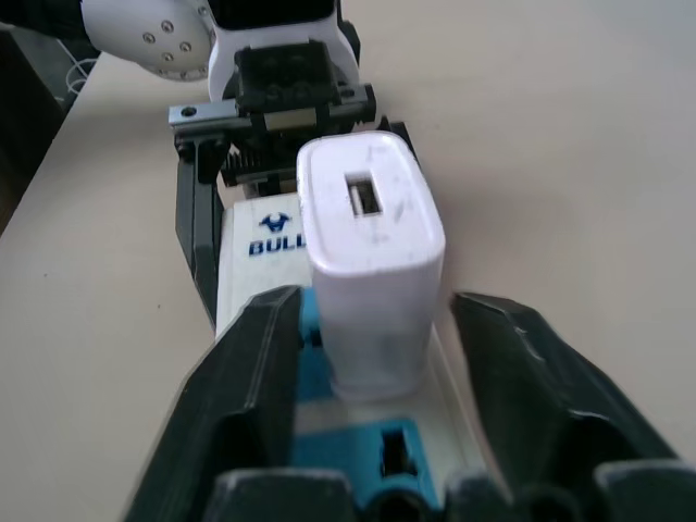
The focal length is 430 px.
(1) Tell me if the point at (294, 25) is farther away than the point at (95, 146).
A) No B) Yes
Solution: A
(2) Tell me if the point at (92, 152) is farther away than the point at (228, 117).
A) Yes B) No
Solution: A
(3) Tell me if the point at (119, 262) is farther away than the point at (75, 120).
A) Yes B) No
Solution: B
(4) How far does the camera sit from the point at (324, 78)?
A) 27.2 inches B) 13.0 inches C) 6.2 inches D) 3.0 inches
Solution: C
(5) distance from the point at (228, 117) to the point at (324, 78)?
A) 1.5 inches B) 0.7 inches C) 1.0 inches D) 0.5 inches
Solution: A
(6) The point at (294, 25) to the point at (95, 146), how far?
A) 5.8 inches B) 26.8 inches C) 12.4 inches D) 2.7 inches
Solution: A
